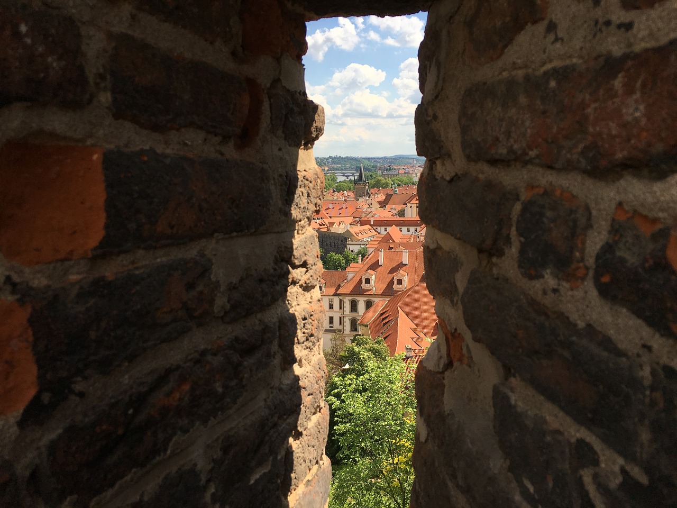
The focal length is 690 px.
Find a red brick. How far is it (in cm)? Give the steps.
Location: (174, 91)
Edge pixels: (109, 70), (246, 114)
Span in pixels = √((246 − 109)² + (114 − 70)²) = 144 px
Physical span ≈ 18.4 cm
Depth = focal length × physical span ÷ span in pixels = 690 × 18.4 ÷ 144 = 88.2 cm
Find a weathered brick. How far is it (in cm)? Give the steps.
Location: (111, 323)
Edge pixels: (36, 362), (210, 270)
Span in pixels = √((210 − 36)² + (362 − 270)²) = 197 px
Physical span ≈ 25.1 cm
Depth = focal length × physical span ÷ span in pixels = 690 × 25.1 ÷ 197 = 87.9 cm
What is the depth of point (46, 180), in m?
0.874
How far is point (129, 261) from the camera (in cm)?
88.4
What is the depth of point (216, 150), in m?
0.899
